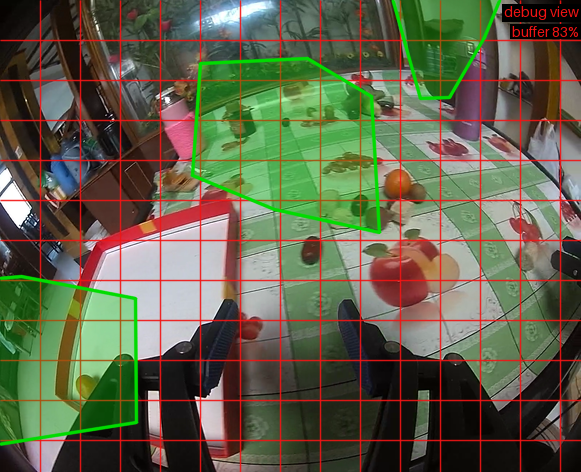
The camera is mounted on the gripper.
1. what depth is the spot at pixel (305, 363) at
~15 centimeters.
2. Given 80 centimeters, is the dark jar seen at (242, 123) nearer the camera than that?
Yes.
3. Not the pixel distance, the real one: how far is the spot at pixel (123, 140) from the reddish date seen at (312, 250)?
~150 centimeters.
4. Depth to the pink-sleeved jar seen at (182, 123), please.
~41 centimeters.
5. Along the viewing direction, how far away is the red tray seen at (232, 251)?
~22 centimeters.
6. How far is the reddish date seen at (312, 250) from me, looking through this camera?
~20 centimeters.
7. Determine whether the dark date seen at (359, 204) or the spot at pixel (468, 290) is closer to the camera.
The spot at pixel (468, 290).
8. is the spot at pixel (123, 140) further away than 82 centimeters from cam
Yes.
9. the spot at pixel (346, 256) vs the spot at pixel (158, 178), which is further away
The spot at pixel (158, 178).
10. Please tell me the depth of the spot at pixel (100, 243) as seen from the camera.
~27 centimeters.
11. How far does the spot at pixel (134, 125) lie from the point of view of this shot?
~104 centimeters.
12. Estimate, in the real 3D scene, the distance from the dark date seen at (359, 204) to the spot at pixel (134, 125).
~152 centimeters.
